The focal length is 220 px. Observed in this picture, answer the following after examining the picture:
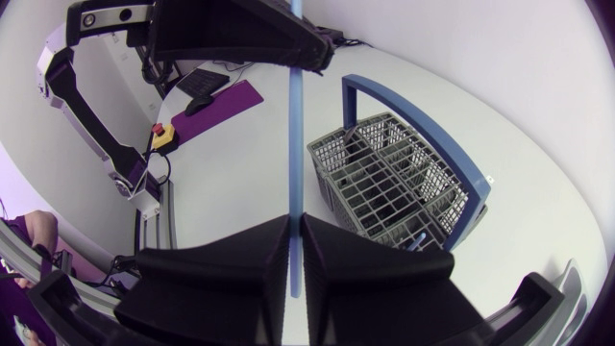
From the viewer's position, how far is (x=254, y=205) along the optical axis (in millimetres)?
406

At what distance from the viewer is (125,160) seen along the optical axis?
0.335 meters

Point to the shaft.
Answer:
(294, 125)

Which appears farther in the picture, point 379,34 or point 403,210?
point 379,34

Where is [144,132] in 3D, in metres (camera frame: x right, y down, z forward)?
(-1.833, -0.354, 2.121)

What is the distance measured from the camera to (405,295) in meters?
0.038

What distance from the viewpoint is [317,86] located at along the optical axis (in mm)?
667

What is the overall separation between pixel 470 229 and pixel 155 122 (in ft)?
10.144

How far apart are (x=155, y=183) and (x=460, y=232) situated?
54.7 cm

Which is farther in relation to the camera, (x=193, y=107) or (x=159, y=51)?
(x=193, y=107)

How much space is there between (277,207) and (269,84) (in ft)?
1.685

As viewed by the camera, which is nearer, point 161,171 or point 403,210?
point 403,210

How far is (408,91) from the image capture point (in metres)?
0.553

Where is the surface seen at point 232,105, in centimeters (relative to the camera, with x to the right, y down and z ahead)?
(-22.6, -19.2, 70.2)

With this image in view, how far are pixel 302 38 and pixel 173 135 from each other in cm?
66.1

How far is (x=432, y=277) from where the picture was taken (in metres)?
0.038

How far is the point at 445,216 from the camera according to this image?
18.8 centimetres

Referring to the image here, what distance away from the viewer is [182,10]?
0.079m
